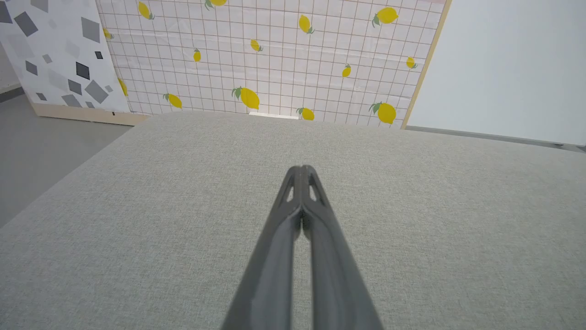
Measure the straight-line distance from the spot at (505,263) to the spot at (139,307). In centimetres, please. 34.3 centimetres
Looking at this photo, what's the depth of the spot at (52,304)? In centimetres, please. 17.1 centimetres
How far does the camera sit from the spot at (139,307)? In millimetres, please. 174 millimetres
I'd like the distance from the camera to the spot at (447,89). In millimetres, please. 1046 millimetres
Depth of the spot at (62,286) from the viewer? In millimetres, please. 182 millimetres
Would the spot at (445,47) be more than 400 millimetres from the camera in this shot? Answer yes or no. Yes
